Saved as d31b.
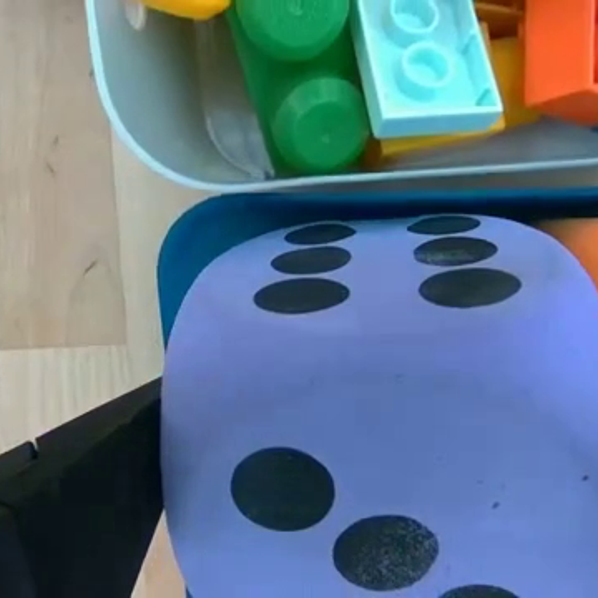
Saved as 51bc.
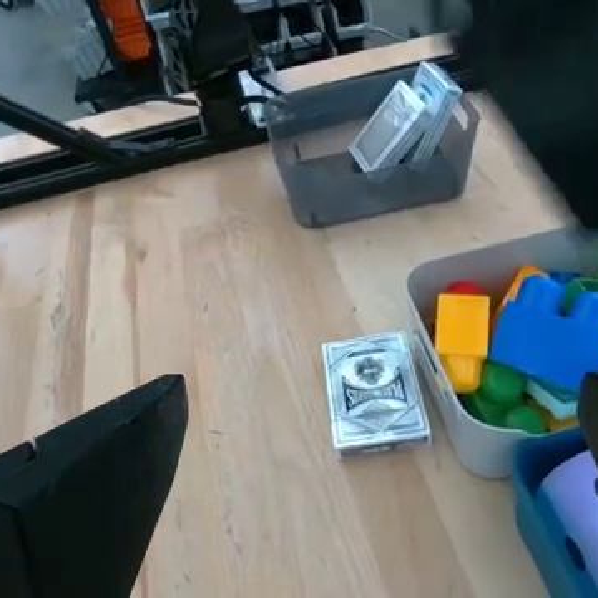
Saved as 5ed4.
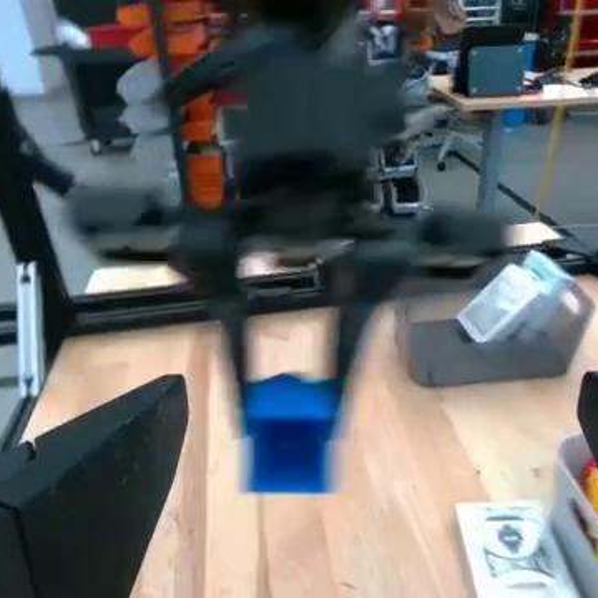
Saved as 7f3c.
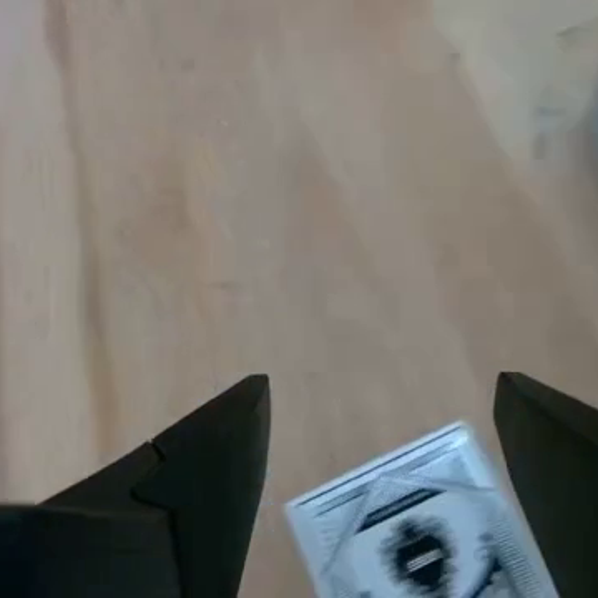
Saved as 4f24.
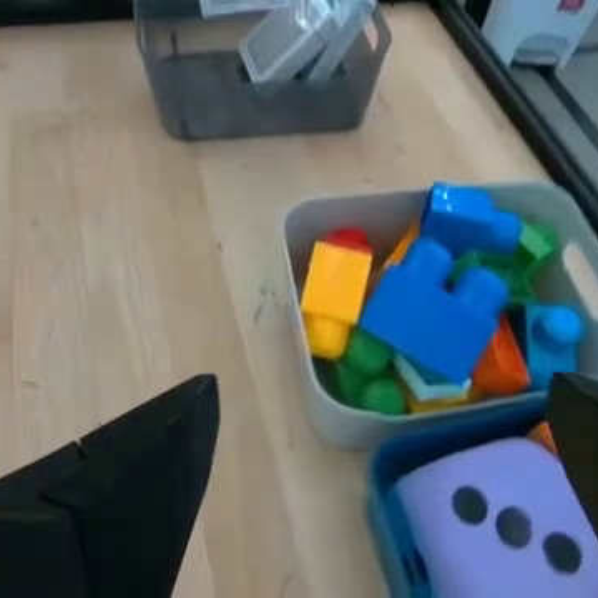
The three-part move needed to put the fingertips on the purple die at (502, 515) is 0.065 m to the right, 0.115 m down and 0.092 m forward.
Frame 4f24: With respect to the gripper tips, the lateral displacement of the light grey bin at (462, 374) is 0.056 m to the right.
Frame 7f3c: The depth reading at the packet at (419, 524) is 0.167 m.
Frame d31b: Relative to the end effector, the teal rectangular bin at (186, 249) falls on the left.
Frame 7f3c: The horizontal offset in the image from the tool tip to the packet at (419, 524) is 0.017 m to the right.
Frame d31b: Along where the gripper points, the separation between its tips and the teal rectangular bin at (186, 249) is 0.035 m.
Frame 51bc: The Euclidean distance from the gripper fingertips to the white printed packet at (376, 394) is 0.279 m.
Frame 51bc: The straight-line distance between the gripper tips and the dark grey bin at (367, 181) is 0.430 m.
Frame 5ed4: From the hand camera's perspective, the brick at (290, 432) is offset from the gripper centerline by 0.059 m down.
